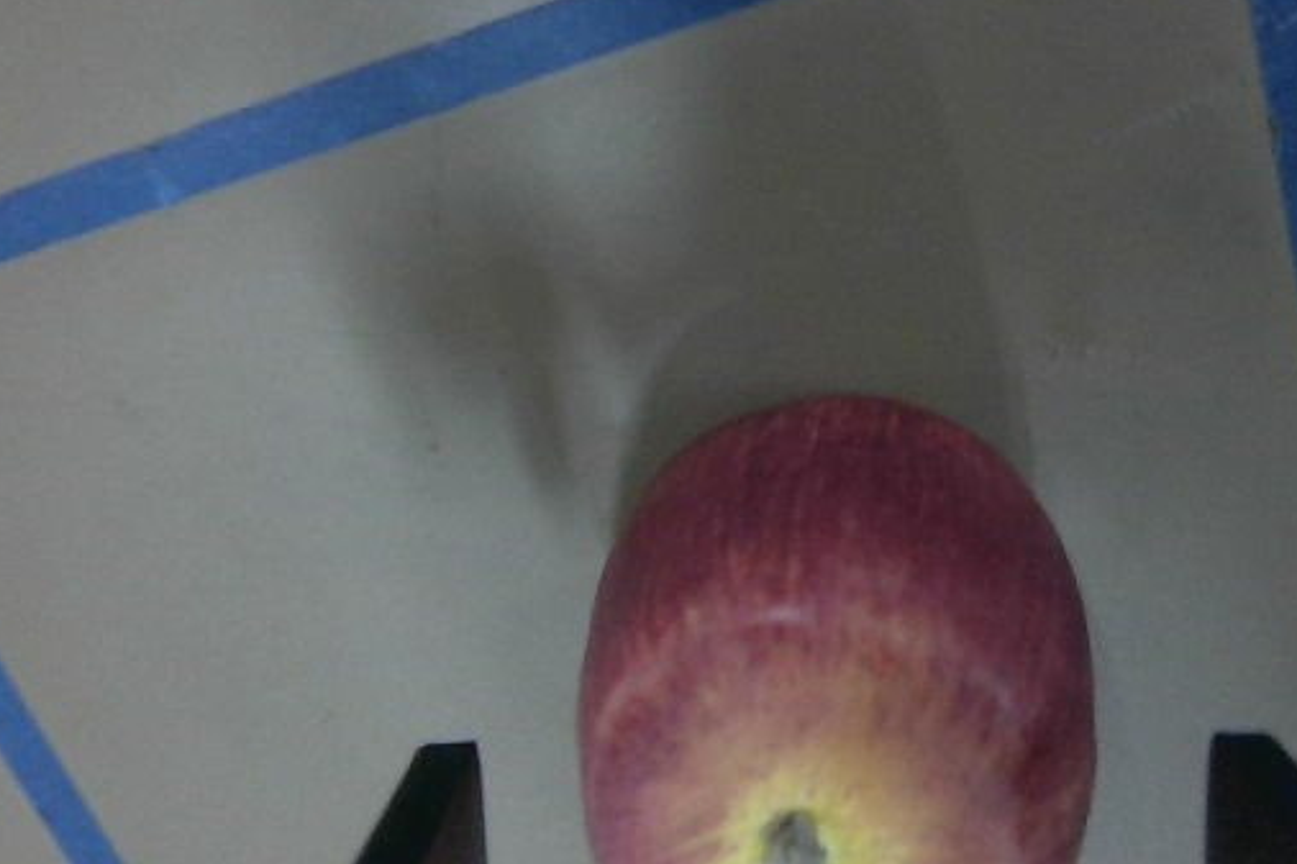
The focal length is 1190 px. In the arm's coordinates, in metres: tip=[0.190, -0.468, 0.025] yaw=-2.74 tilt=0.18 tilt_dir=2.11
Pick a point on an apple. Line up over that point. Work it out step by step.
Apple: pixel (836, 680)
Spot straight below the gripper: (837, 764)
Error right in the picture: about -0.002 m
Error up in the picture: about 0.024 m
Picture right, in the arm's axes = (cos(yaw), sin(yaw)) = (cos(-2.74), sin(-2.74)) = (-0.920, -0.391)
Picture up, in the arm's axes = (-sin(yaw), cos(yaw)) = (0.391, -0.920)
Move = error right * picture right + error up * picture up = -0.002 * (-0.920, -0.391) + 0.024 * (0.391, -0.920) = (0.011, -0.021) m
Goal = tip + move = (0.190, -0.468) + (0.011, -0.021) = (0.201, -0.489) m
Distance to move = sqrt(0.011^2 + (-0.021)^2) = 0.024 m
Lined up already (within 0.02 m)? 0.024 >= 0.02, so no
